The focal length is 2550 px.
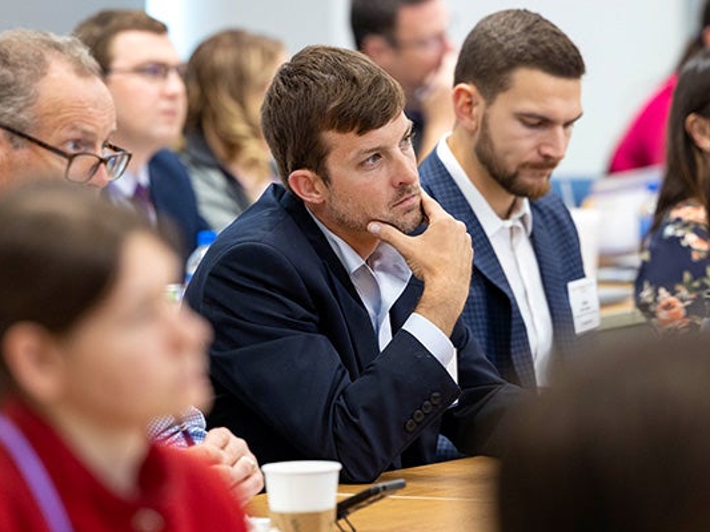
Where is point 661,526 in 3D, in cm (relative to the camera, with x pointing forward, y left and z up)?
(139, -17, -14)

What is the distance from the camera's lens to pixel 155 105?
341 inches

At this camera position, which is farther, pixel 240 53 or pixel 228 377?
pixel 240 53

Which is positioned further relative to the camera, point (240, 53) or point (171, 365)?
point (240, 53)

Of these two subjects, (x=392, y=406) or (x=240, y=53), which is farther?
(x=240, y=53)

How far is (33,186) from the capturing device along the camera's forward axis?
7.04ft

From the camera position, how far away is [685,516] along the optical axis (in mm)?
1384

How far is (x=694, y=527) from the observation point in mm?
1391

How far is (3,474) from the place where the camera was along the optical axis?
2171mm

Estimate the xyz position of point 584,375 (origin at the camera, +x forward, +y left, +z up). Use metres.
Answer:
(1.42, -0.13, -0.06)

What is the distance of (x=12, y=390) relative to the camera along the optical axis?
2.20 meters

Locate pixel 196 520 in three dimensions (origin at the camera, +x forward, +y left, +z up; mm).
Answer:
(2361, 147, -236)

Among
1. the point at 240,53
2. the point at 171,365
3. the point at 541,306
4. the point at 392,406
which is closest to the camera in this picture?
the point at 171,365

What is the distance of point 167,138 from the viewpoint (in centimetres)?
863

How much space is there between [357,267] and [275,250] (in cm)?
23

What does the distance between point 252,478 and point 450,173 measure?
237 cm

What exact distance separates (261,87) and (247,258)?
5186 millimetres

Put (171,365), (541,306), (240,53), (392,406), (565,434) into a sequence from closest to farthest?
(565,434), (171,365), (392,406), (541,306), (240,53)

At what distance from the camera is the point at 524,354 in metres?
5.81

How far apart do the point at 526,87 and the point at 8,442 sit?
4.13 m

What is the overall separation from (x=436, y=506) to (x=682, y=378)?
8.42 feet

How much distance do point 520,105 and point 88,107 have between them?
1675 millimetres

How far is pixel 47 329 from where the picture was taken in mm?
2116
